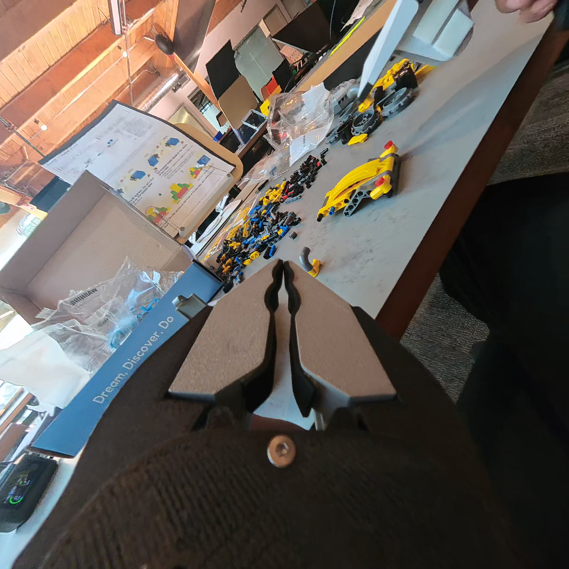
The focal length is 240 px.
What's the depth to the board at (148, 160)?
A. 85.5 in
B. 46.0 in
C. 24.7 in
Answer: C. 24.7 in
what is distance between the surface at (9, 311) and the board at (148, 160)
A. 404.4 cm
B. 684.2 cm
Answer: B. 684.2 cm
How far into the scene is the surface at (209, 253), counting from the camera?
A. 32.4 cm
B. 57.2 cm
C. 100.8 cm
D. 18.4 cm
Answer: B. 57.2 cm
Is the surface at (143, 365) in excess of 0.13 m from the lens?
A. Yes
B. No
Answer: B. No
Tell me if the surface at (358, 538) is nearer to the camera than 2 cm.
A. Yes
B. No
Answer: B. No
